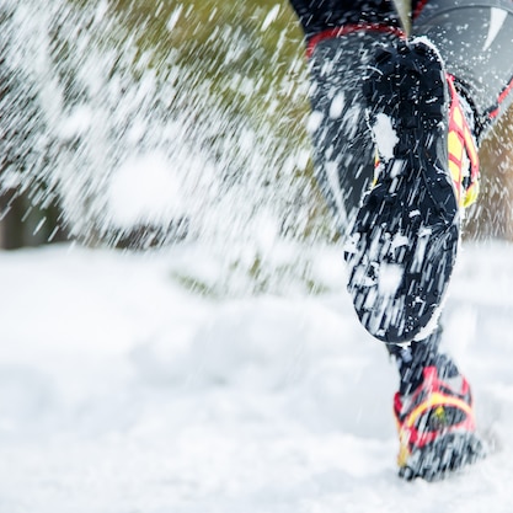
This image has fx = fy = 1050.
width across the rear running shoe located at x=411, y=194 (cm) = 9.8
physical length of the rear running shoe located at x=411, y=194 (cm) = 28.5
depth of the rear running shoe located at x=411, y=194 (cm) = 99.3
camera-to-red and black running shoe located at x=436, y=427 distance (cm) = 110.5
